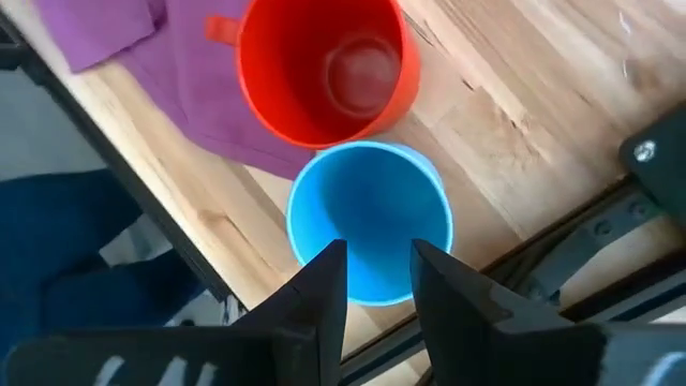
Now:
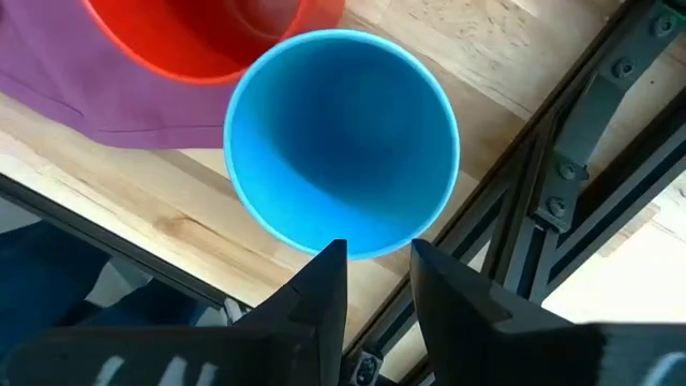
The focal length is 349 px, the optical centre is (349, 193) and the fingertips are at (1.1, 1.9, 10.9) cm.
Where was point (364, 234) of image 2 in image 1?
[363, 283]
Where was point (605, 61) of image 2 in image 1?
[590, 219]
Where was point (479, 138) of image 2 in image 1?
[478, 242]
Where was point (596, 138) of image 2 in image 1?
[567, 276]
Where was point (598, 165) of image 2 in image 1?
[572, 297]
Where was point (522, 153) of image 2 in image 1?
[509, 266]
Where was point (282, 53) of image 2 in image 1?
[354, 147]
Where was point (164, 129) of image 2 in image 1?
[240, 145]
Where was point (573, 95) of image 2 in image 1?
[560, 236]
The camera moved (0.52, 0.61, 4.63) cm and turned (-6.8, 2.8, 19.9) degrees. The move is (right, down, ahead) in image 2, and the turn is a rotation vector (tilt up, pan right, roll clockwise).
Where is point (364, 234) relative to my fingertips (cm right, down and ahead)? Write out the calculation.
Same point in image 1: (363, 283)
Lens distortion: small
With the camera's turn undone = (363, 283) rotated by (6.8, -2.8, -19.9) degrees = (368, 234)
Disparity in x = 368 - 364 = 4 px, too small to triangulate
Estimated depth ≈ 12.6 cm
Right of the camera = (x - centre x) × depth / focal length = (364 - 349) × 12.6 / 349 = 0.5 cm
Down from the camera = (y - centre y) × depth / focal length = (234 - 193) × 12.6 / 349 = 1.5 cm
Offset = (right, down, depth) - fingertips = (0.5, 1.5, 12.6) - (1.1, 1.9, 10.9) = (-0.6, -0.4, 1.7) cm
Would closing now pinch that exact spot? no
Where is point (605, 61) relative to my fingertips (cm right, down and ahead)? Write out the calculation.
Same point in image 1: (590, 219)
Lens distortion: small
With the camera's turn undone = (590, 219) rotated by (6.8, -2.8, -19.9) degrees = (556, 99)
Disparity in x = 556 - 605 = -49 px
Pixels from centre = 556 - 349 = 207 px
Depth = (focal length × move right - pixels from centre × move ahead) / disparity = (349 × 0.52 - 207 × 4.63) / (-49) = (181.48 - 958.41) / (-49) = -776.93 / (-49) = 15.9 cm
Right of the camera ≈ 11.8 cm
Down from the camera ≈ -6.1 cm
Offset = (right, down, depth) - fingertips = (11.8, -6.1, 15.9) - (1.1, 1.9, 10.9) = (10.7, -8.0, 5.0) cm
Would closing now pinch that exact spot? no
